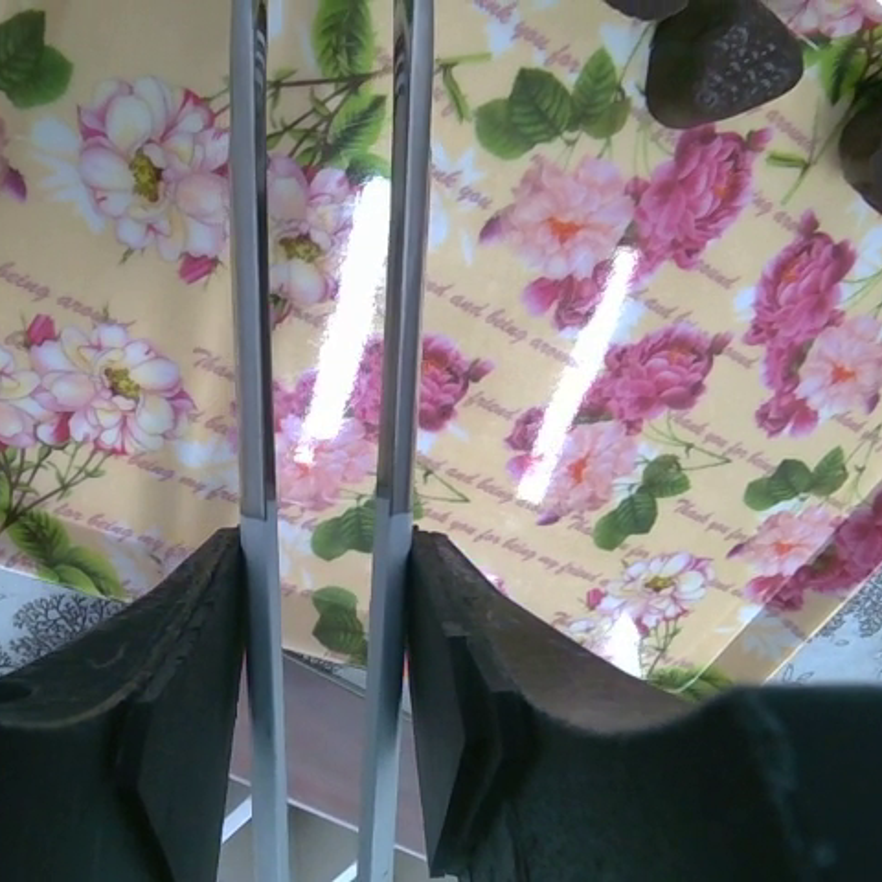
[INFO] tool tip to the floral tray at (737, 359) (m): 0.143
